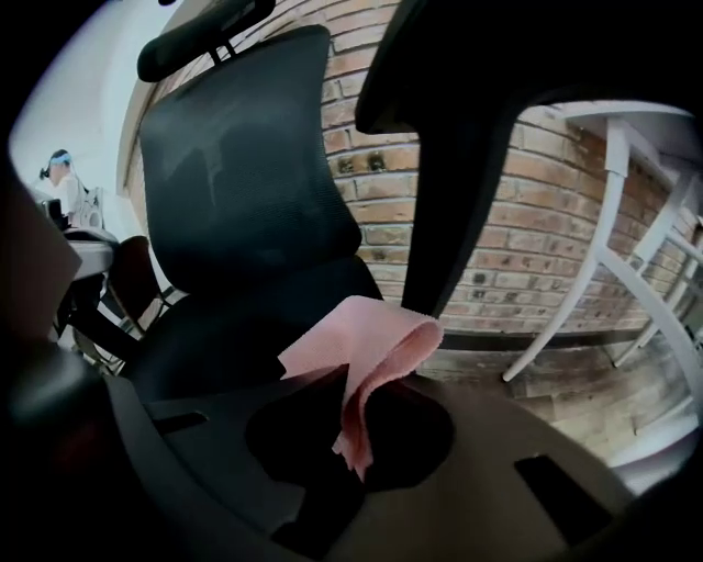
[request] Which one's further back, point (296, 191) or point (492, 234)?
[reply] Point (492, 234).
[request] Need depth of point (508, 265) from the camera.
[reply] Roughly 347 millimeters.
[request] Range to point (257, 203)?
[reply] Roughly 262 millimeters.
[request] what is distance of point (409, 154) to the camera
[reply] Roughly 289 millimeters.
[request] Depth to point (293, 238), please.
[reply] Roughly 309 millimeters.
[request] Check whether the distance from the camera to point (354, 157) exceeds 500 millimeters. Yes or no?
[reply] No.
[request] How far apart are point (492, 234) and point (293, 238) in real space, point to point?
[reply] Roughly 452 millimeters.
